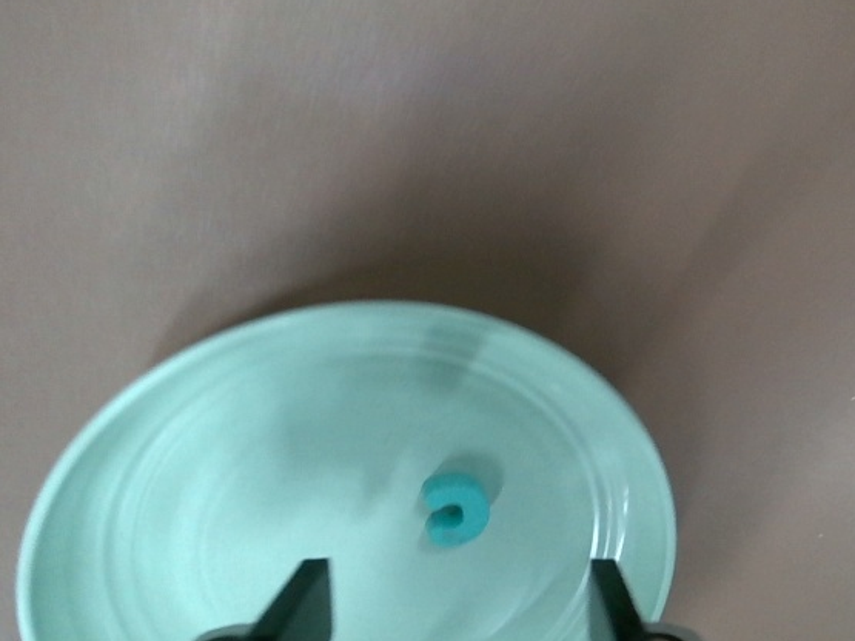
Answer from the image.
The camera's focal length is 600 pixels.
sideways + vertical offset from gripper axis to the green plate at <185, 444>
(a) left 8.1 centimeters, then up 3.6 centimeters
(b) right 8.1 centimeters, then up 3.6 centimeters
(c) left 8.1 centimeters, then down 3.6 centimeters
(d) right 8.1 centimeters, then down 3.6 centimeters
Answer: a
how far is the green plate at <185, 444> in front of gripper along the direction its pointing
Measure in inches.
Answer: 0.5 inches
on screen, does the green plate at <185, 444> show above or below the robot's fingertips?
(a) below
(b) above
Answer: b
